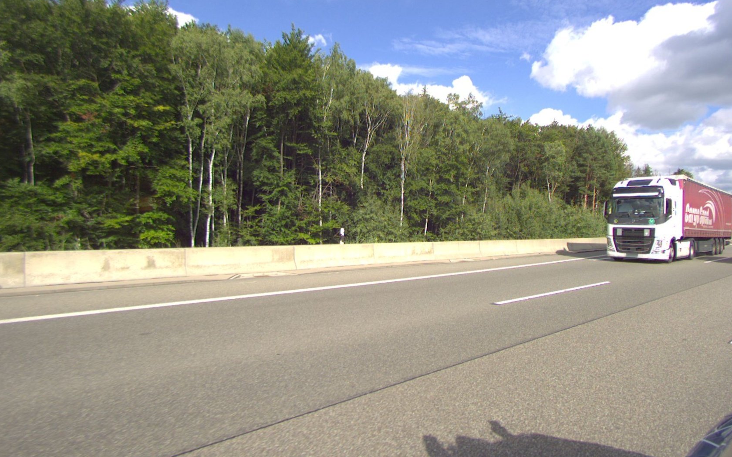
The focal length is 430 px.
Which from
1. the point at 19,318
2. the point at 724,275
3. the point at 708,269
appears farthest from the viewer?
the point at 708,269

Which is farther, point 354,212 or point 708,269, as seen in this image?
point 354,212

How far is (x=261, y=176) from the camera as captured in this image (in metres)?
36.4

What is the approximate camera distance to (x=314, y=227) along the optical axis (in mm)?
39151

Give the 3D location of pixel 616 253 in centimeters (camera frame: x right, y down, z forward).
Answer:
(1183, 115, 2038)

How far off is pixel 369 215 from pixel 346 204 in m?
6.24

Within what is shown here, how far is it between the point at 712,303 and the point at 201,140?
1369 inches

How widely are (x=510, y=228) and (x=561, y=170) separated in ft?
67.0

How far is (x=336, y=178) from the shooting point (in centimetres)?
4642

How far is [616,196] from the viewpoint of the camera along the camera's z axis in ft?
67.2

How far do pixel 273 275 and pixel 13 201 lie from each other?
78.7 feet

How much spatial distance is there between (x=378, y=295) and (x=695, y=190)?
20.4 m

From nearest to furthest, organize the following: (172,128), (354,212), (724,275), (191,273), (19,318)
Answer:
(19,318) → (191,273) → (724,275) → (172,128) → (354,212)

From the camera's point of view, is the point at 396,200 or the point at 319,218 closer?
the point at 319,218

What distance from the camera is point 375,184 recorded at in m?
45.6

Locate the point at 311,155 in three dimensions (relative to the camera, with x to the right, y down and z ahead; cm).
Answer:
(-515, -668, 4109)

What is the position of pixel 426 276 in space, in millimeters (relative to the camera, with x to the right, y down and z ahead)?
(1833, 1395, 13076)

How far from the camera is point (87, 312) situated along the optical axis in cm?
740

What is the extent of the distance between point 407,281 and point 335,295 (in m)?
3.04

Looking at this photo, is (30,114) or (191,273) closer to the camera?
(191,273)

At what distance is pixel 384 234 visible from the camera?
133 ft

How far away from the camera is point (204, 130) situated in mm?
30180

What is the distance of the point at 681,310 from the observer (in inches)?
311
